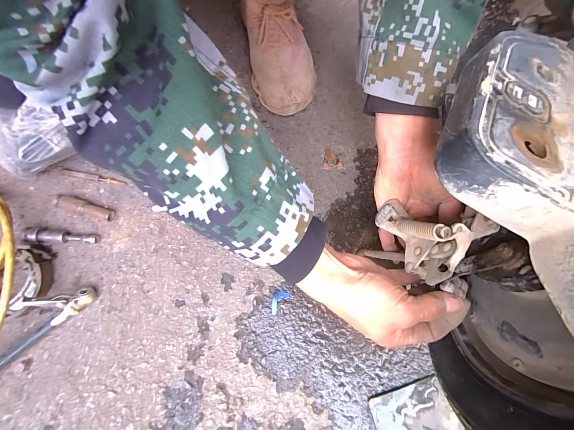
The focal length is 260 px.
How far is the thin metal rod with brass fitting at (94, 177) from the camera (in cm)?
41.5
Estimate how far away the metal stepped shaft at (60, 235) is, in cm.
37.8
